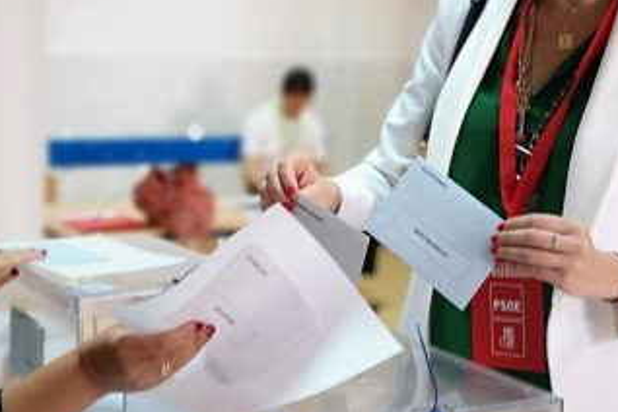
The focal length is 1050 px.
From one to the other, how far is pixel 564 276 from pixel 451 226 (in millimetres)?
126

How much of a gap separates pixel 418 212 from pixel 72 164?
3883 mm

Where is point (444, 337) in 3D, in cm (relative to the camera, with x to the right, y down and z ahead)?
(17, 17, 140)

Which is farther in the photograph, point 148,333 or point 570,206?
point 570,206

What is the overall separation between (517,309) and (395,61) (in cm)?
683

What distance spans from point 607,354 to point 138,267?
0.74 meters

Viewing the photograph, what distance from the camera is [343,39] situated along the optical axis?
8.01m

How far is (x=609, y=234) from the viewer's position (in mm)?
1233

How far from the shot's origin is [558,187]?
1.29 metres

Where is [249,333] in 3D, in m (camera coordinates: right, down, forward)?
(-0.06, 0.12, 0.97)

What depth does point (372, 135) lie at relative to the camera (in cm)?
810

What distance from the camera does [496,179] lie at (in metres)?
1.35

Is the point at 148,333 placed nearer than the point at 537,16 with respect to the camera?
Yes

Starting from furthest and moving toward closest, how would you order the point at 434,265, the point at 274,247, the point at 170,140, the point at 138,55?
the point at 138,55 > the point at 170,140 > the point at 434,265 > the point at 274,247

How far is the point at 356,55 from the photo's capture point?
26.1 ft

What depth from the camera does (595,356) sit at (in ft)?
4.09

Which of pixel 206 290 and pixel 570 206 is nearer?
pixel 206 290

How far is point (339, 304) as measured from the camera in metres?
0.96

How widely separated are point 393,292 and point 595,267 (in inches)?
208

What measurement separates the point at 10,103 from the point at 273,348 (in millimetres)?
2409

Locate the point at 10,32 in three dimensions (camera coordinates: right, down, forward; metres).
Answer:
(-0.91, -0.53, 3.12)

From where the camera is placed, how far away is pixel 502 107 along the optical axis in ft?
4.40

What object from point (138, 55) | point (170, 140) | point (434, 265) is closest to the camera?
point (434, 265)
